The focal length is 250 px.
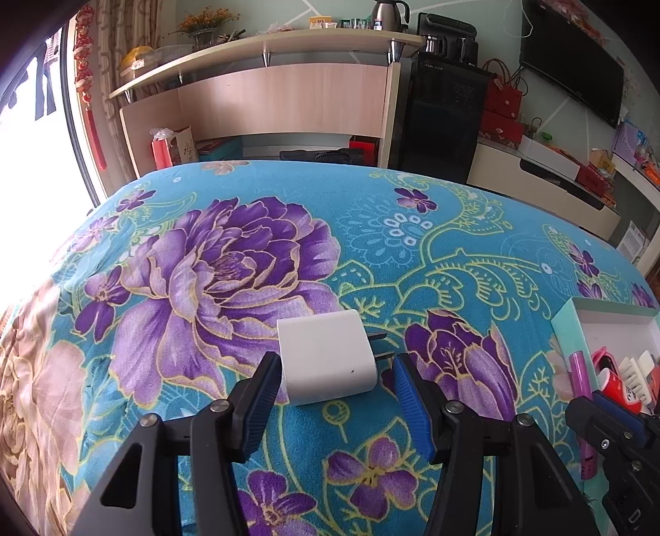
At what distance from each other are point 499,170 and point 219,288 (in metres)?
1.331

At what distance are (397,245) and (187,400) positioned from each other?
184mm

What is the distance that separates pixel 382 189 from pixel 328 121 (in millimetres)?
1133

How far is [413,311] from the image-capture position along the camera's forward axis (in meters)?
0.159

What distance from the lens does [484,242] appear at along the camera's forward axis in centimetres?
20.7

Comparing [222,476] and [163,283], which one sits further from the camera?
[163,283]

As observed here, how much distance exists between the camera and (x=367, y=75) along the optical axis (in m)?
0.868

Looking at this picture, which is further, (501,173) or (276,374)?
(501,173)

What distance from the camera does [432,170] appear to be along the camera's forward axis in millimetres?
1029

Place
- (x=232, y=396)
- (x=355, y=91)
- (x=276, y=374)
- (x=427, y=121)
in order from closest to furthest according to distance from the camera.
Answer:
(x=232, y=396) < (x=276, y=374) < (x=427, y=121) < (x=355, y=91)

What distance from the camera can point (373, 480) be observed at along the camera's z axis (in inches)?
3.67

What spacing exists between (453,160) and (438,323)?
3.733 ft

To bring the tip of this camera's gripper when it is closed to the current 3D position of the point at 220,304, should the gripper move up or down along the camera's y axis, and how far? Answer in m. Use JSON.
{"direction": "up", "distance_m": 0.025}

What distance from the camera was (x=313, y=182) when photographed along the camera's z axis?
0.871 feet

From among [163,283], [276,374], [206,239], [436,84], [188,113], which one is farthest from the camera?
[188,113]

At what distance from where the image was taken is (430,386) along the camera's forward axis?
0.294 ft

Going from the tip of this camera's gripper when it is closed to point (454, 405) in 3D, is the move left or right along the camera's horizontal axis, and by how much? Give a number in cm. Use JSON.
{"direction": "right", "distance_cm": 4.2}

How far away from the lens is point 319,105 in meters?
1.023

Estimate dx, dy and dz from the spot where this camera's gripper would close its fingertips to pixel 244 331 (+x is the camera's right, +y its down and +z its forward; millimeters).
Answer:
(-54, -10, 15)

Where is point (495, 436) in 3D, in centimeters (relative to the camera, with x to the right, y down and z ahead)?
(5.3, 4.8, 6.1)

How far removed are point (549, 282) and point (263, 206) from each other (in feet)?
0.962

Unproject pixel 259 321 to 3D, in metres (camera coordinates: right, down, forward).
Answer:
(-0.047, 0.019, 0.151)

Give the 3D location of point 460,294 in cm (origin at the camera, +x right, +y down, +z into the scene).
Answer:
(9.2, 0.2, 17.1)

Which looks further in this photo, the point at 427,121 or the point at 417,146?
the point at 417,146

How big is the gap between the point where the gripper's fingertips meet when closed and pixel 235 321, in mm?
66

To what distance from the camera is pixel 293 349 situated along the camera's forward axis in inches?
4.44

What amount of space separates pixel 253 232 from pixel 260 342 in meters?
0.107
